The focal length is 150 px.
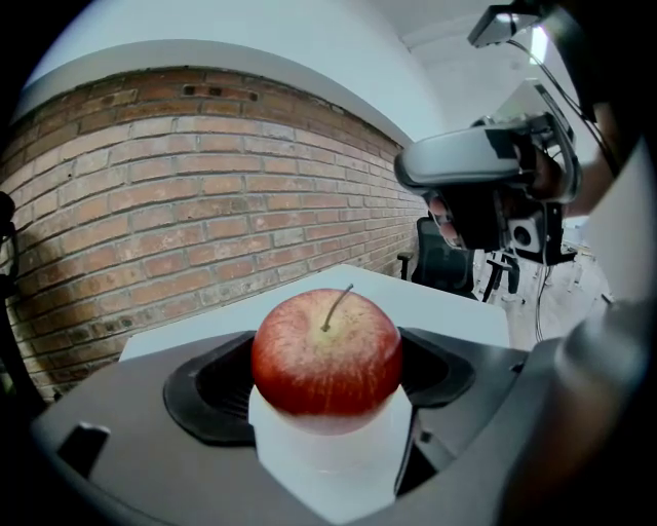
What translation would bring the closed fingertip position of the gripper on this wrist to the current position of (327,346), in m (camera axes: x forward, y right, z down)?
(-0.041, -0.008, -0.011)

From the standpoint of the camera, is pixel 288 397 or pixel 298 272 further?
pixel 298 272

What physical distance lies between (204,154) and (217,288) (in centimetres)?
35.4

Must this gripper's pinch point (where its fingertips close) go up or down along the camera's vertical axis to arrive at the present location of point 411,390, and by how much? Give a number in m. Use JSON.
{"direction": "down", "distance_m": 0.028}

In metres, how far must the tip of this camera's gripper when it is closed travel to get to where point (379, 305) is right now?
0.295

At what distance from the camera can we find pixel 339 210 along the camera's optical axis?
2.050ft

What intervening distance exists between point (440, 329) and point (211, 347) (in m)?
0.366

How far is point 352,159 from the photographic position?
2.058 ft

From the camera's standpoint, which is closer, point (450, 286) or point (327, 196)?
point (327, 196)

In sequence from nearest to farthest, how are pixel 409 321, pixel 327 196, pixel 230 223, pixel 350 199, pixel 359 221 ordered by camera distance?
pixel 409 321
pixel 230 223
pixel 327 196
pixel 350 199
pixel 359 221

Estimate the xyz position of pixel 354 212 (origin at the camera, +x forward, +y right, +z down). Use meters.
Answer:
(0.692, 0.127, -0.221)

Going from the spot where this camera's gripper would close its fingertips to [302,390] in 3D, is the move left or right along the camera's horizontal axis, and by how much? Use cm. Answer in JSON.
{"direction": "left", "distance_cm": 1.9}

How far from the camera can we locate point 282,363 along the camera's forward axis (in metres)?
0.065

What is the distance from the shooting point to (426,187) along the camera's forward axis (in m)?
0.083

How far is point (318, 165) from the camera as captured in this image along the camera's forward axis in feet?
1.704

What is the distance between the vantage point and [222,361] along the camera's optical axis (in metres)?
0.059

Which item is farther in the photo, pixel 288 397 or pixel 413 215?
pixel 413 215

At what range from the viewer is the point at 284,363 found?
0.211 ft

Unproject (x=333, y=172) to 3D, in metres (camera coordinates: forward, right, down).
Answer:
(0.567, 0.024, -0.349)

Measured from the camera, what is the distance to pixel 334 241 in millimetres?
632

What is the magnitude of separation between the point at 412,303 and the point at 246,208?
0.510 metres

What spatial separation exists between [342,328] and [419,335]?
0.047 m

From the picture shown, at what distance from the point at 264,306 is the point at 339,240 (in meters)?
0.398

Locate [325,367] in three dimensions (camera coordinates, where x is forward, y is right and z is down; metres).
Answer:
(0.062, 0.000, 0.049)

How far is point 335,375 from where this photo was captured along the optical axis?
6.0 centimetres

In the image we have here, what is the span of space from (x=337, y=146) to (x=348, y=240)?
0.409m

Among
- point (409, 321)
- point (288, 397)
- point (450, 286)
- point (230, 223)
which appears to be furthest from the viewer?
point (450, 286)
